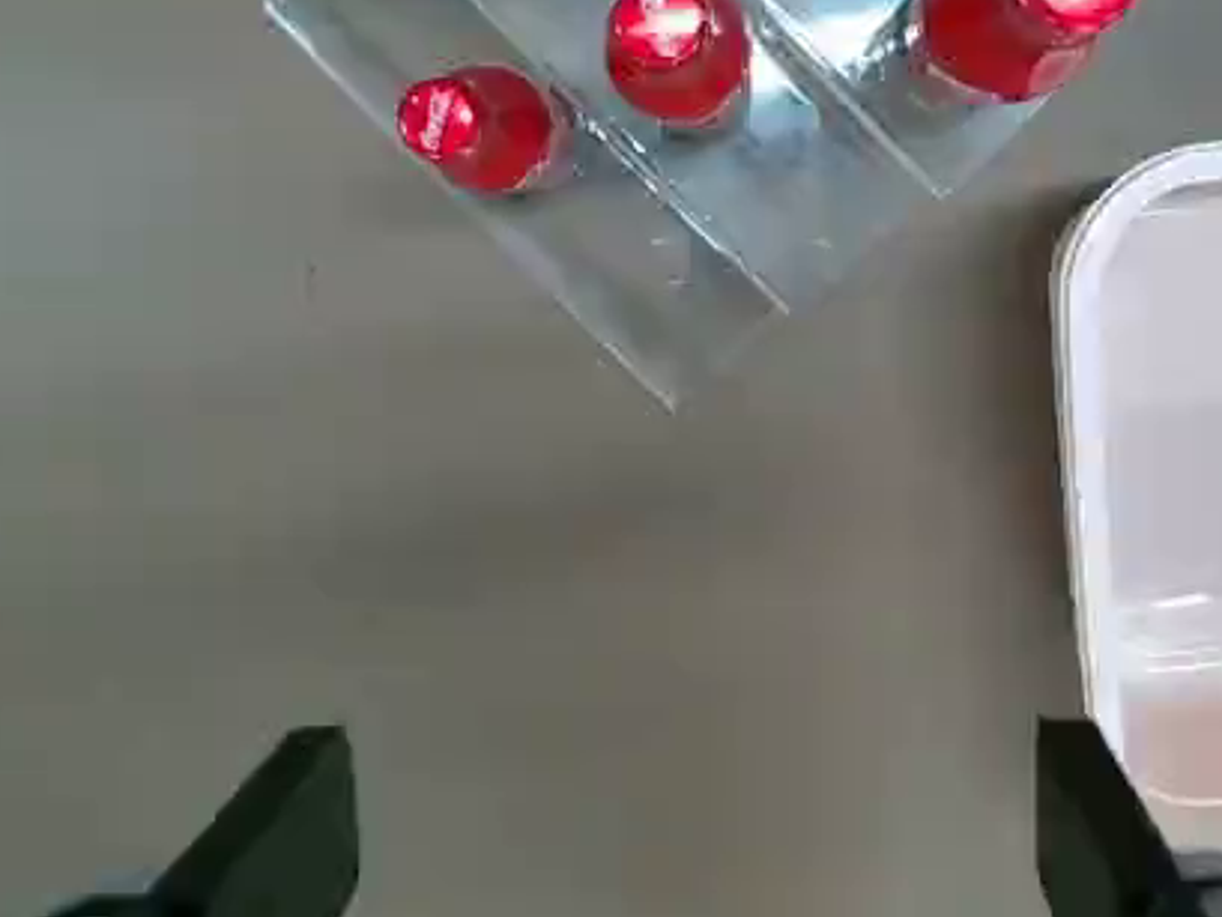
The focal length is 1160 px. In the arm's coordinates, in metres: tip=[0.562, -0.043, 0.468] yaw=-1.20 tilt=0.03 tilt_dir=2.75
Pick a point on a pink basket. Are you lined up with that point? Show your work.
Pink basket: pixel (1077, 380)
Where the gripper would land: (772, 310)
Gap right in the picture ≈ 0.127 m
Gap up in the picture ≈ -0.013 m
Picture right, in the arm's axes = (cos(yaw), sin(yaw)) = (cos(-1.20), sin(-1.20)) = (0.362, -0.932)
Picture up, in the arm's axes = (-sin(yaw), cos(yaw)) = (0.932, 0.362)
Move = gap right × picture right + gap up × picture up = 0.127 × (0.362, -0.932) + (-0.013) × (0.932, 0.362) = (0.034, -0.123) m
New position = tip + move = (0.562, -0.043) + (0.034, -0.123) = (0.596, -0.166) m
Distance to move = √(0.034² + (-0.123)²) = 0.128 m
Lined up (within 0.02 m)? 0.128 ≥ 0.02, so no
